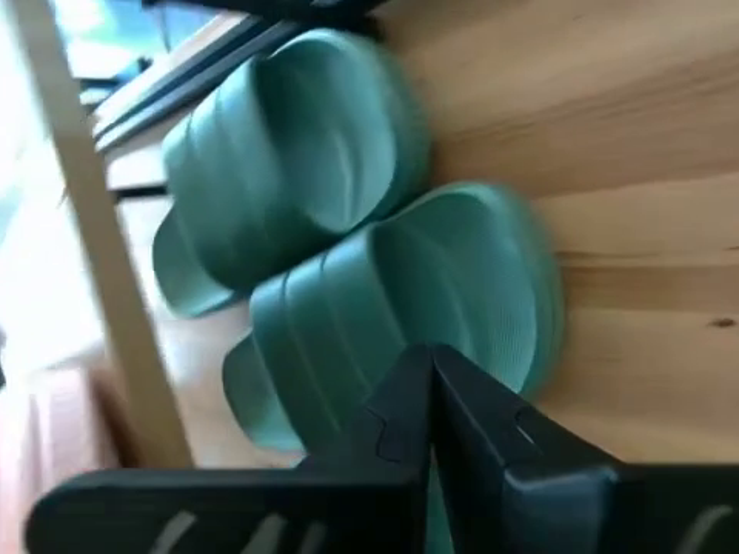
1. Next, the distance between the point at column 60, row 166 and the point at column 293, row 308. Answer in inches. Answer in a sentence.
Measured in 3D, the distance from the point at column 60, row 166 to the point at column 293, row 308 is 4.5 in.
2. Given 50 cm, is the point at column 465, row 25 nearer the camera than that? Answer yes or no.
yes
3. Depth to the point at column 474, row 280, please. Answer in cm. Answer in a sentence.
The distance between the lens and the point at column 474, row 280 is 20.2 cm.
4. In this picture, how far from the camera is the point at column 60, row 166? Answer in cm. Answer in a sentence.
The estimated depth of the point at column 60, row 166 from the camera is 12.9 cm.
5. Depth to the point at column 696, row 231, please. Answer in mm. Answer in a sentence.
The camera sees the point at column 696, row 231 at a depth of 160 mm.
